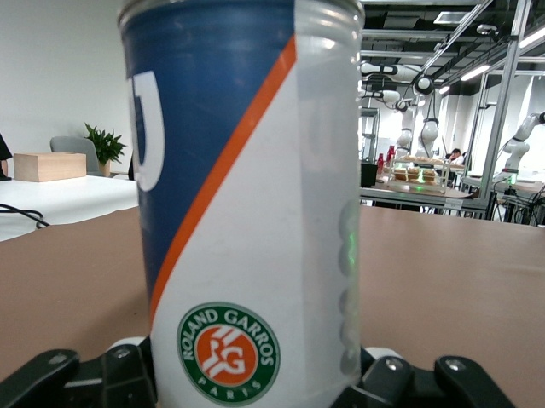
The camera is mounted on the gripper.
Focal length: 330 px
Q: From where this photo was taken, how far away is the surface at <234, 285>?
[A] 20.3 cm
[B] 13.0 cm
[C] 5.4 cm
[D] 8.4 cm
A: [D]
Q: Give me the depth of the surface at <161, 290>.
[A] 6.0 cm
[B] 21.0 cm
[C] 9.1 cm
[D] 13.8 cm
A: [C]
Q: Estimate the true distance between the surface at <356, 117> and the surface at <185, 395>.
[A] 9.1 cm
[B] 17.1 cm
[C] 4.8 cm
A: [A]
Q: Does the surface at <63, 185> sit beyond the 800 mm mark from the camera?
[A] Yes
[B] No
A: [A]
